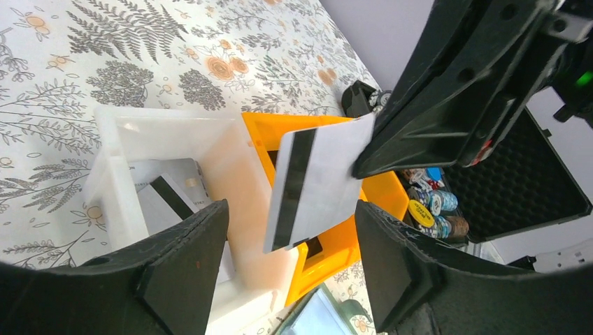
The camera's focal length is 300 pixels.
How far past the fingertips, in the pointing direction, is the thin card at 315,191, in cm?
1.7 cm.

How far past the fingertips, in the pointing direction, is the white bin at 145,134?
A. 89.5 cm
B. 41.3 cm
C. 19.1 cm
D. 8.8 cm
D

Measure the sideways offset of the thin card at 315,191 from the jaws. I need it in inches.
Right by 0.5 in.

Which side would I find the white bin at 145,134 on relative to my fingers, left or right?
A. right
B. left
B

